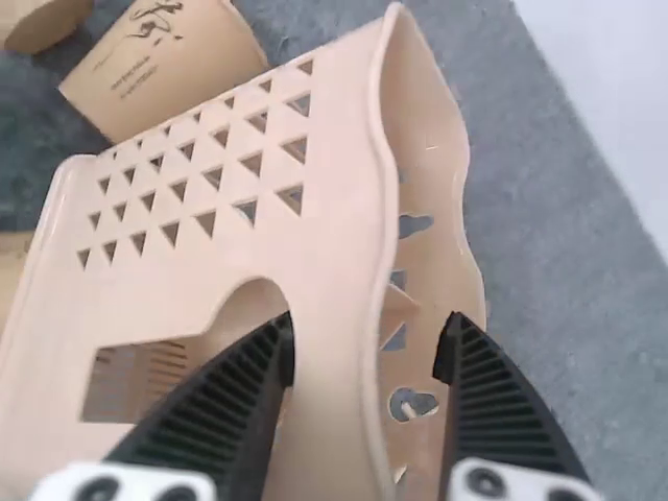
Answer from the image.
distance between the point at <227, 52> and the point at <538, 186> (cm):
26.0
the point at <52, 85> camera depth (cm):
26.3
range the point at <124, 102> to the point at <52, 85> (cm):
6.7
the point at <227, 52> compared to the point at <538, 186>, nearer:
point at <227, 52>
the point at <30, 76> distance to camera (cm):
25.9
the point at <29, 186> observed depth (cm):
25.8
